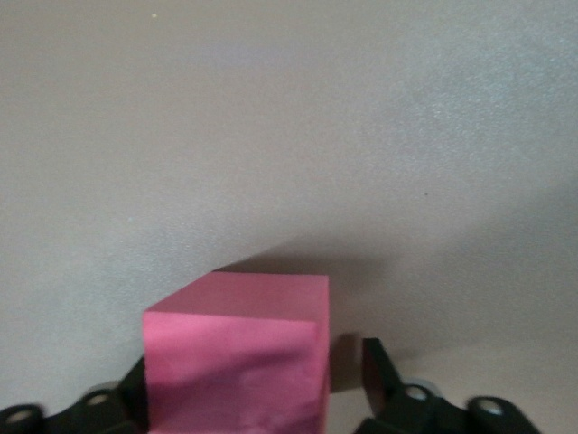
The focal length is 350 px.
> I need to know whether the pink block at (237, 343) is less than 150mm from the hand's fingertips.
yep
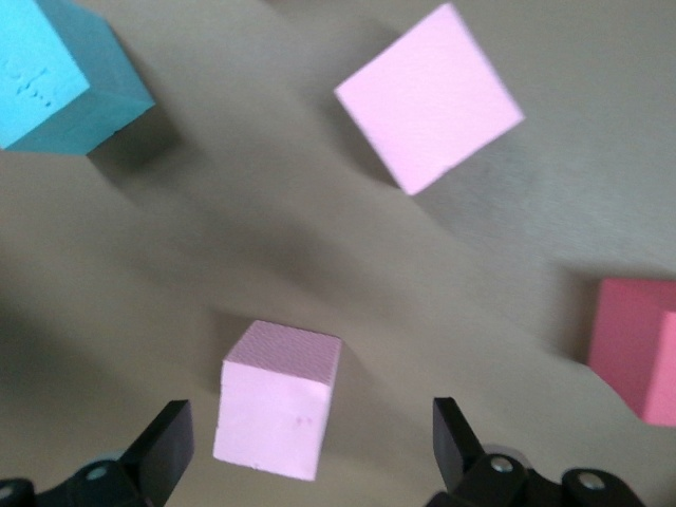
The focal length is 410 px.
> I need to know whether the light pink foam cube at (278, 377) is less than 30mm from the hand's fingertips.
nope
